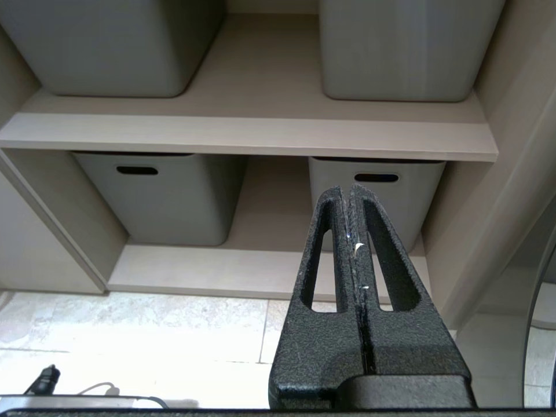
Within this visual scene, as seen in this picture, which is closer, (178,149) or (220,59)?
(178,149)

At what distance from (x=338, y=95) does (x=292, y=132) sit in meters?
0.103

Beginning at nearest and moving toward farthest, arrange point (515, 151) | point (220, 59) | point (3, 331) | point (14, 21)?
point (515, 151) < point (14, 21) < point (220, 59) < point (3, 331)

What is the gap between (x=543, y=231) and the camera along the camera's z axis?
0.381m

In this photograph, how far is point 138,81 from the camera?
1.953ft

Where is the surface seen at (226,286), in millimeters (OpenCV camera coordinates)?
(-113, 175, 850)

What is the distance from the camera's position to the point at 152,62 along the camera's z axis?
568mm

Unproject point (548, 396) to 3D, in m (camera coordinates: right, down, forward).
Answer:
(0.261, 0.182, 0.330)

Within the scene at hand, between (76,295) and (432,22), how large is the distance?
2.976 ft

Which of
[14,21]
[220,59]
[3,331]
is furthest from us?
[3,331]

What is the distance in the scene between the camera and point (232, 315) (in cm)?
83.8

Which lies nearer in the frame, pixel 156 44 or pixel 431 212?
pixel 156 44

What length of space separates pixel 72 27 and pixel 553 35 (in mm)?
601

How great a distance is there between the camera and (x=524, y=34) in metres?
0.413

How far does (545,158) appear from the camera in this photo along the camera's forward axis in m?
0.405

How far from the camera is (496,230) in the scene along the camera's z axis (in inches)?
20.61

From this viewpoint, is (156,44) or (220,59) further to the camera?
(220,59)

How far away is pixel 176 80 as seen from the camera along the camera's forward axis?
60.0 cm

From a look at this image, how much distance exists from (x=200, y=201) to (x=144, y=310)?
28.8cm

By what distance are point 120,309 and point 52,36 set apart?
1.853 feet

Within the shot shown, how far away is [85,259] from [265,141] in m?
0.498

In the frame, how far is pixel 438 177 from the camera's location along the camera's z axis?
65.3cm

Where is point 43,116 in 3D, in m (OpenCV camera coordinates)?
(-0.358, -0.141, 0.607)
